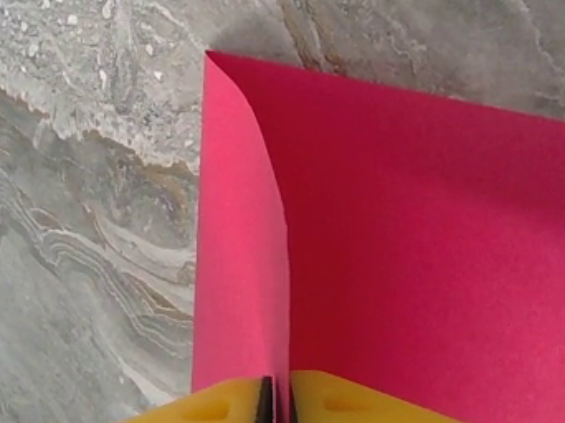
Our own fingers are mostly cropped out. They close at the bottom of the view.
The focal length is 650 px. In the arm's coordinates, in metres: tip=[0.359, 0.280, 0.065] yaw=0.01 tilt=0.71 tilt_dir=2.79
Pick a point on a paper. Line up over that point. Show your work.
Paper: at (412, 245)
Where the gripper would land: (420, 296)
Offset right in the image ~ -0.002 m
Offset up in the image ~ 0.010 m
Image right, in the arm's axes = (cos(yaw), sin(yaw)) = (cos(0.01), sin(0.01)) = (1.000, 0.010)
Image up, in the arm's axes = (-sin(yaw), cos(yaw)) = (-0.010, 1.000)
Move = offset right * image right + offset up * image up = -0.002 * (1.000, 0.010) + 0.010 * (-0.010, 1.000) = (-0.002, 0.010) m
New position = tip + move = (0.359, 0.280) + (-0.002, 0.010) = (0.357, 0.290) m
Length of the move = sqrt((-0.002)**2 + 0.010**2) = 0.010 m
Lined up already (within 0.02 m)? 0.010 < 0.02, so yes
